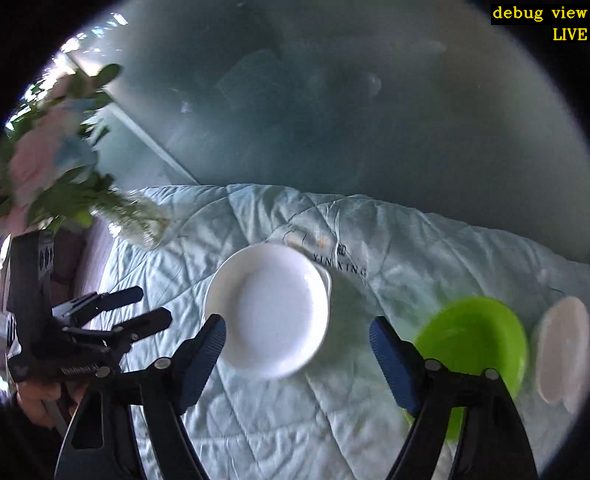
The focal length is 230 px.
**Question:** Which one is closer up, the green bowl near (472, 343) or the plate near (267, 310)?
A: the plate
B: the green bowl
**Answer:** B

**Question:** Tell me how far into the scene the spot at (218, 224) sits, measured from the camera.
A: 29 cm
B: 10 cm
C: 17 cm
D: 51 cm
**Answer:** A

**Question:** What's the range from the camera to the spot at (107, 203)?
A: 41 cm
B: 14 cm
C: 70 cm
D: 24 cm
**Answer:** D

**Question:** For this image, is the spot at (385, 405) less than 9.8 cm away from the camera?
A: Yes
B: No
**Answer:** B

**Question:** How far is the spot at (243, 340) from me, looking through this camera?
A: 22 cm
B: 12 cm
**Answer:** A

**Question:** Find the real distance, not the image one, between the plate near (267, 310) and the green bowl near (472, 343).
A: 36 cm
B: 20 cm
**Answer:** B

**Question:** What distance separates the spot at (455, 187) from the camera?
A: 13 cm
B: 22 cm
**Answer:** B

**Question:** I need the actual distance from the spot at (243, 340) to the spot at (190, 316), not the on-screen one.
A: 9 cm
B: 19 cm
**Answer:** A

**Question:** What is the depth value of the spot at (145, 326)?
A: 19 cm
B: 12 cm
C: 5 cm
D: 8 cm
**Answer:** B

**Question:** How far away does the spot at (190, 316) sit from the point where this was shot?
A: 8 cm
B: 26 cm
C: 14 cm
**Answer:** B

